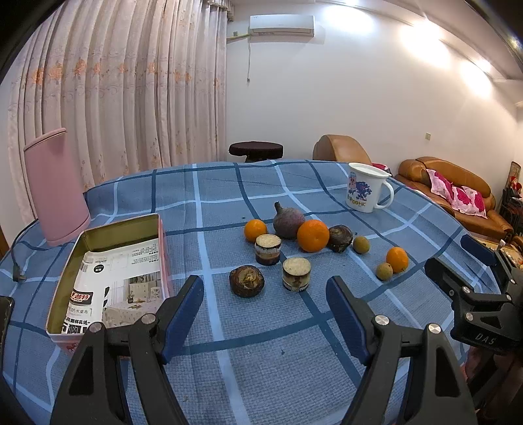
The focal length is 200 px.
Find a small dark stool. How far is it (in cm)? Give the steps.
Location: (257, 151)
Endpoints: (228, 151), (283, 151)
Size in pixels = 283 − 228 = 55 px
Real size ≈ 59.6 cm
Distance = focal length × real size / size in pixels = 200 × 59.6 / 55 = 216.7 cm
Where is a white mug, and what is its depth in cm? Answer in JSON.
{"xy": [365, 179], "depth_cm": 37.9}
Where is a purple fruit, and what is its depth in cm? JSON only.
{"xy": [289, 219], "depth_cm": 29.5}
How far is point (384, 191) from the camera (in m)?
0.47
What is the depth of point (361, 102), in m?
1.98
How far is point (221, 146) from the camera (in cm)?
241.7
